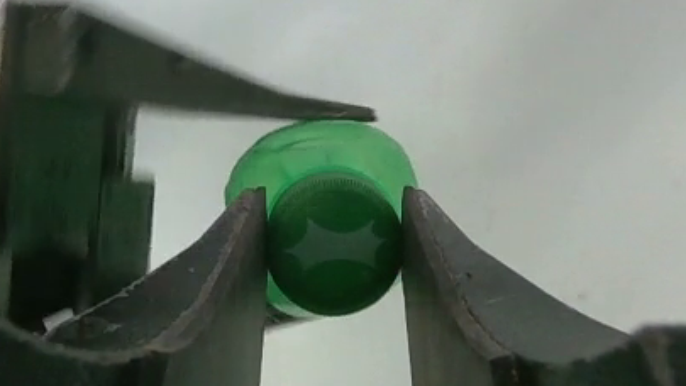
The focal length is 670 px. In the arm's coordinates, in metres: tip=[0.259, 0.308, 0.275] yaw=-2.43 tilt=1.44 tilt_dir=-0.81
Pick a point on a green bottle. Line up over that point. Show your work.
Green bottle: pixel (336, 176)
Where the gripper would land: (335, 204)
Error right in the picture ~ 0.004 m
Error up in the picture ~ 0.000 m
Picture right, in the arm's axes = (cos(yaw), sin(yaw)) = (cos(-2.43), sin(-2.43)) = (-0.757, -0.653)
Picture up, in the arm's axes = (-sin(yaw), cos(yaw)) = (0.653, -0.757)
Move = error right * picture right + error up * picture up = 0.004 * (-0.757, -0.653) + 0.000 * (0.653, -0.757) = (-0.003, -0.003) m
Goal = tip + move = (0.259, 0.308) + (-0.003, -0.003) = (0.256, 0.305) m
Distance to move = sqrt((-0.003)**2 + (-0.003)**2) = 0.004 m
Lined up to begin with (within 0.02 m)? 0.004 < 0.02, so yes
